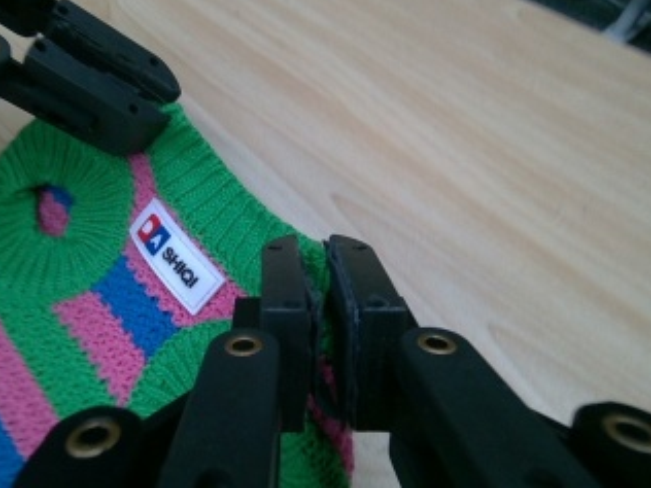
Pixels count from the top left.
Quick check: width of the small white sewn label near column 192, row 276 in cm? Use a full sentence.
The true width of the small white sewn label near column 192, row 276 is 1.5cm.
